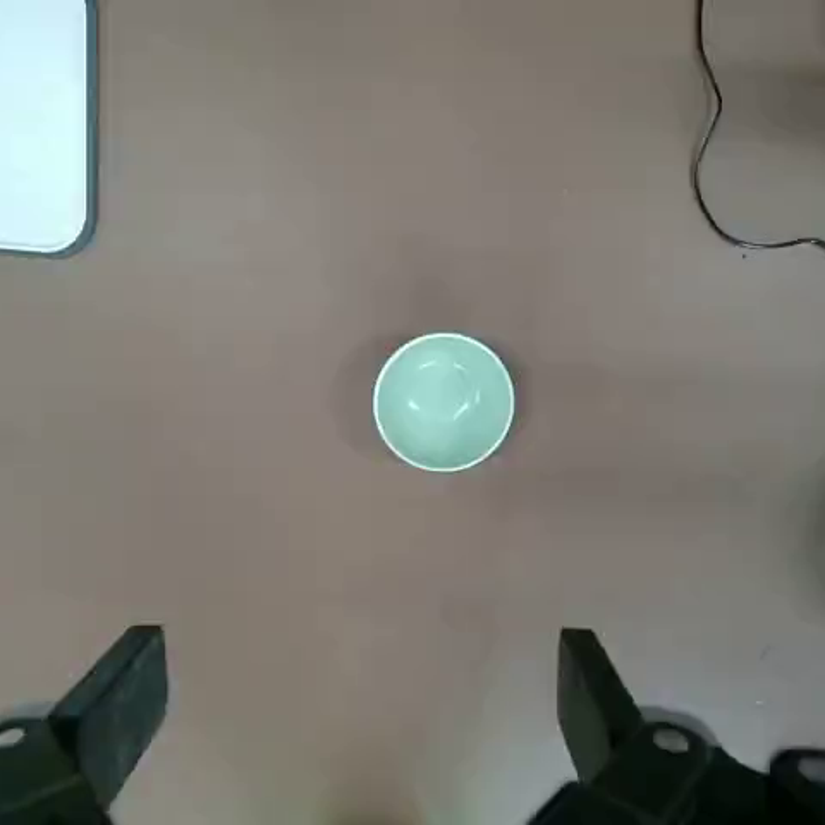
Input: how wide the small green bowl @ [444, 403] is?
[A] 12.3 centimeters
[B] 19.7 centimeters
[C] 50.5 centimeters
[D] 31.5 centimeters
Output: [A] 12.3 centimeters
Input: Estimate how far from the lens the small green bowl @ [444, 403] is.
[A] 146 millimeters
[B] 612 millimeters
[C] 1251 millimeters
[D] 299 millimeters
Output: [B] 612 millimeters
